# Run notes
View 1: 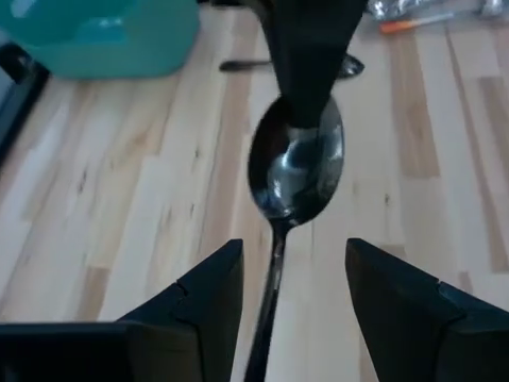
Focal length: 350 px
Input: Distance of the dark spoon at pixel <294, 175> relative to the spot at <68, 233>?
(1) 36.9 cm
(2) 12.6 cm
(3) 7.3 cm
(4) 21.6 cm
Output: 1
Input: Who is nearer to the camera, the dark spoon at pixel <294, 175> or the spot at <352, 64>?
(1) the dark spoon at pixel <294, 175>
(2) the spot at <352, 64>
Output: 1
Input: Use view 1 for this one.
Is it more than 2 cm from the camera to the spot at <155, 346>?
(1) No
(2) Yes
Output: 2
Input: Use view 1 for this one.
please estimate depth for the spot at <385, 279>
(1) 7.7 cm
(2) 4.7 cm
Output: 1
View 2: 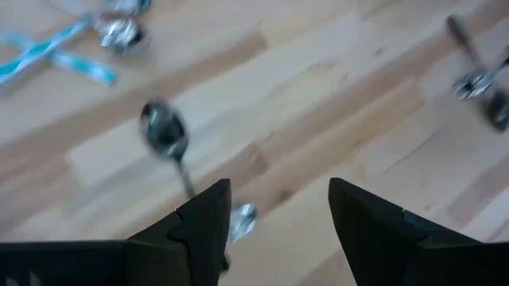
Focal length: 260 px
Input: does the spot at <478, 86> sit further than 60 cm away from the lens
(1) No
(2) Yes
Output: 1
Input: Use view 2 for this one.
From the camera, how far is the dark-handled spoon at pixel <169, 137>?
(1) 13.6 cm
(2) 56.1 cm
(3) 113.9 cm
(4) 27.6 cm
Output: 4
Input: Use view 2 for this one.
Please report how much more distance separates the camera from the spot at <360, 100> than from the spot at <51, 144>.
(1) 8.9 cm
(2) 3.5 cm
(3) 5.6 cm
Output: 1
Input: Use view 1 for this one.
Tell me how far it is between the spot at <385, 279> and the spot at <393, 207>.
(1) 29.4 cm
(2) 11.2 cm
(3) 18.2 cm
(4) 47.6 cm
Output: 1
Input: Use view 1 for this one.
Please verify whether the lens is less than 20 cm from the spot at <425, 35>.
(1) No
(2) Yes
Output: 1
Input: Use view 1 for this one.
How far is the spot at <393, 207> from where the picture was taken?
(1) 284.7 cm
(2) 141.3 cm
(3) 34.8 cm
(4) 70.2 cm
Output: 3
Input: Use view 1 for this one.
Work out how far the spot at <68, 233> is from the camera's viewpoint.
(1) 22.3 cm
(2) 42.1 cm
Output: 2
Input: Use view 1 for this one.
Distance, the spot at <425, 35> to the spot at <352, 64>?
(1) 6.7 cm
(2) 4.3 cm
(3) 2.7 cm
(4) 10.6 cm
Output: 4
